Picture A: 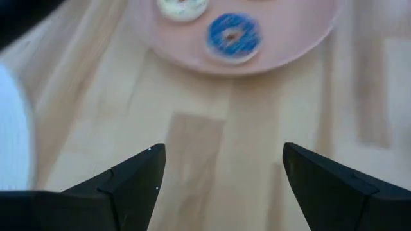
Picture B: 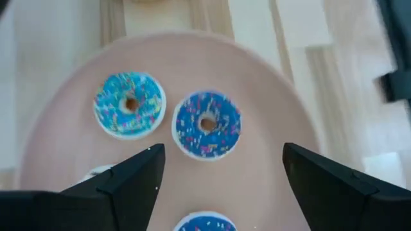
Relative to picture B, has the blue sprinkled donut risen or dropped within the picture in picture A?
Risen.

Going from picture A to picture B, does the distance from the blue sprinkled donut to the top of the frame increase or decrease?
Increase.

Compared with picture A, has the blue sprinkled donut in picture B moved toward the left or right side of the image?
Left.

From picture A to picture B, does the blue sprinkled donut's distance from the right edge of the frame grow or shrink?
Grow.

